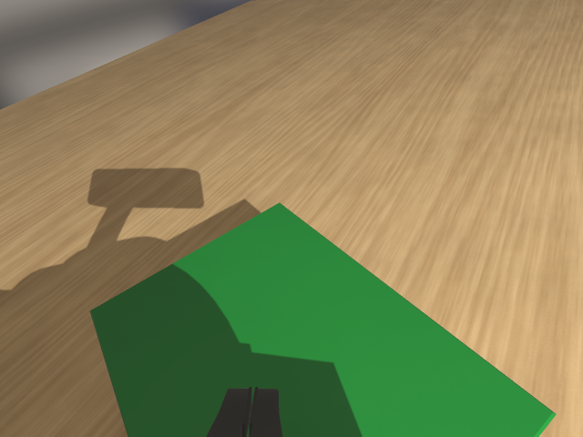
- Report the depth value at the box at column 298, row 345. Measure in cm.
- 13.4 cm
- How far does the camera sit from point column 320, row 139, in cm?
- 36.6 cm
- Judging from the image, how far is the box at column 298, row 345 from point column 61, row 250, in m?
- 0.254 m
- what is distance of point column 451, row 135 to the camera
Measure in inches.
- 13.0 in
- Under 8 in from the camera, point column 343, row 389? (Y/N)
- Y
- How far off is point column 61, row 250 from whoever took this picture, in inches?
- 11.7 in
